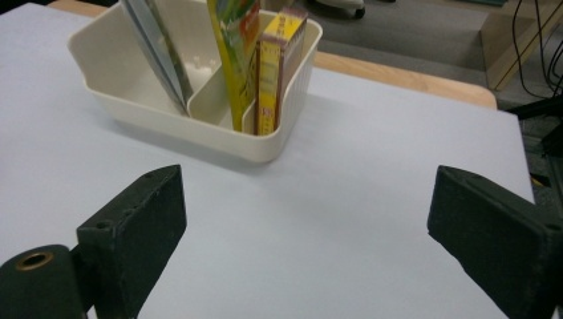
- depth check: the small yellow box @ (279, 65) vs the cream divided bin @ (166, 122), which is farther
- the cream divided bin
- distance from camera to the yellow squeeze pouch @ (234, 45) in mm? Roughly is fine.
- 212 mm
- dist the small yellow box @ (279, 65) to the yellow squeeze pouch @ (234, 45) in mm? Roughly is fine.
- 38 mm
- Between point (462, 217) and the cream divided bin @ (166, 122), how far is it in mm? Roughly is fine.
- 270 mm
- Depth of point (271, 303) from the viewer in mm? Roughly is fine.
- 220 mm
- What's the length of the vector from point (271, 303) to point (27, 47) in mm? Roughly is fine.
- 511 mm
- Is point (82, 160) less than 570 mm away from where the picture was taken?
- yes
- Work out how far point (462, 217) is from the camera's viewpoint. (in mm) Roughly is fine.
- 81 mm
